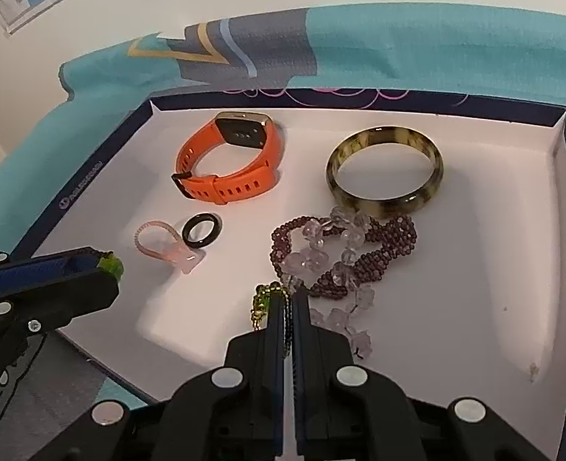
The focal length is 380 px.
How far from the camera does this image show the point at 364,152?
0.685 ft

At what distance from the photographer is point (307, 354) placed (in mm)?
91

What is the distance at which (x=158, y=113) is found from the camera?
28.8 centimetres

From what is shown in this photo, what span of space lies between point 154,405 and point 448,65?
277 mm

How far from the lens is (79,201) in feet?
0.801

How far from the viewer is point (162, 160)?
0.261m

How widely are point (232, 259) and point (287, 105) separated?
10.7 cm

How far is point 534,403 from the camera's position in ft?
0.342

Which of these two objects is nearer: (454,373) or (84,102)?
(454,373)

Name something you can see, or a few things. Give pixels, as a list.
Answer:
- purple bead bracelets [344,254]

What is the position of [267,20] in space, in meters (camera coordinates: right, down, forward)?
(-0.014, -0.184, 0.296)

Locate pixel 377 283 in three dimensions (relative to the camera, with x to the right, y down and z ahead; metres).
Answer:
(0.040, 0.023, 0.157)

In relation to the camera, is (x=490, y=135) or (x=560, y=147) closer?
(x=560, y=147)

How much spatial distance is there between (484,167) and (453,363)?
0.345ft

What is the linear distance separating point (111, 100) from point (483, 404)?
0.469 m

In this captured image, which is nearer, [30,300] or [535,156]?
[30,300]

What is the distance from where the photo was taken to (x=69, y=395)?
0.537ft

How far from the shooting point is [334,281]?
15.7 cm
